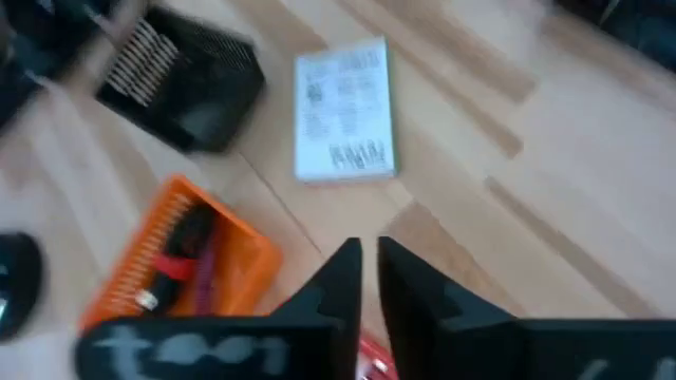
Q1. Of pixel 306,88 and pixel 158,162, is the latter farther from the camera? Answer yes or no.
A1. yes

Q2. Of the black-and-red stick at 173,267 and pixel 42,319, is the latter farther from the camera? Answer yes or no.
A2. yes

Q3. Of pixel 155,225 and pixel 410,341, is the latter farther from the camera? Answer yes or no.
A3. no

